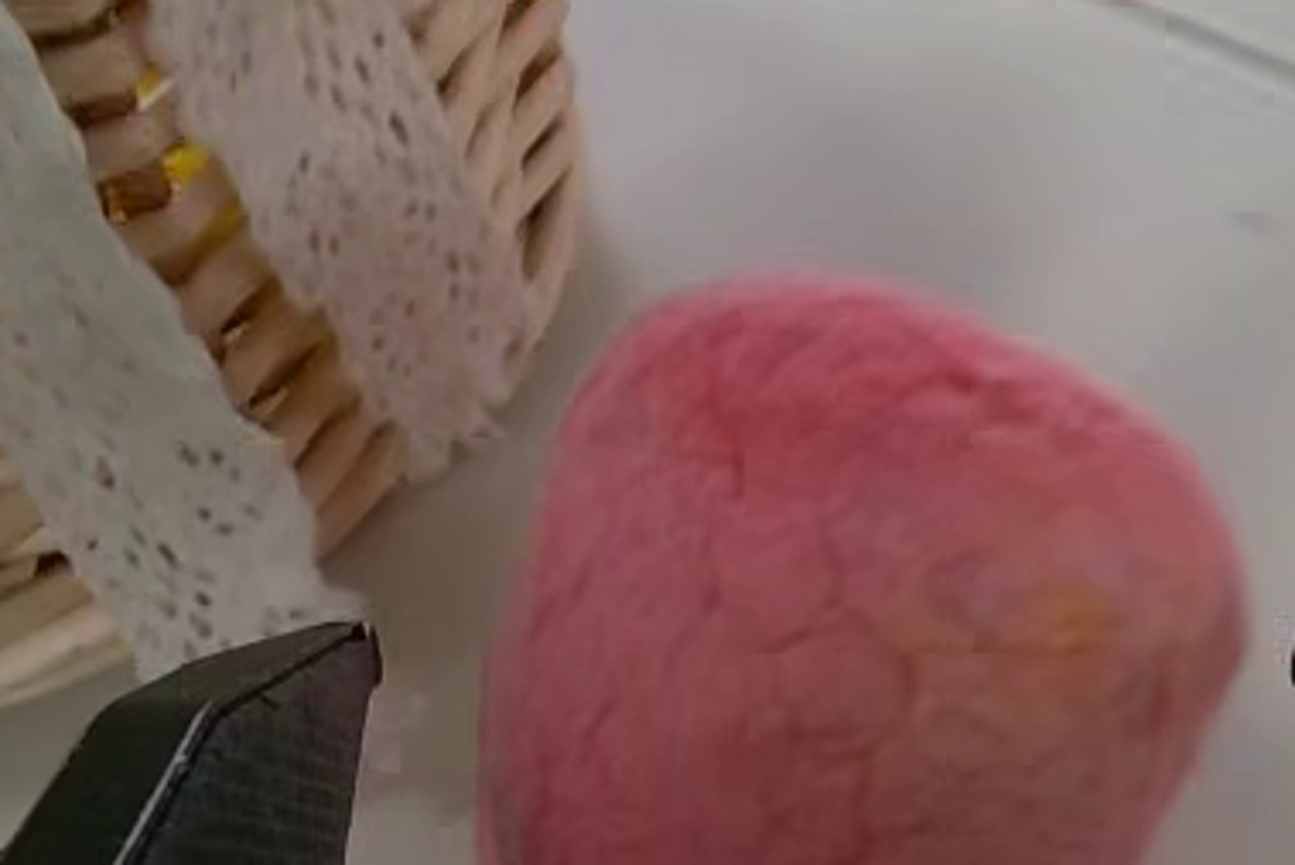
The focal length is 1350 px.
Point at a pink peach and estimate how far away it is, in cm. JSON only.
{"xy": [852, 678], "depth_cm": 8.5}
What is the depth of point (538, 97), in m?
0.167
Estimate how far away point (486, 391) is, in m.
0.156
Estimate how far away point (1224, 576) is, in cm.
9.1
